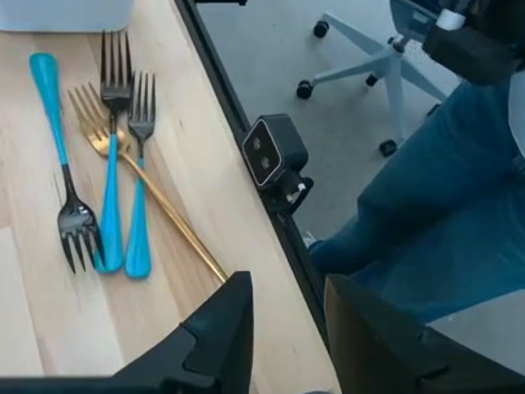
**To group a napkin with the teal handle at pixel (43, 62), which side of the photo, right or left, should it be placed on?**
left

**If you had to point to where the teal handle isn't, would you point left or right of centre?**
right

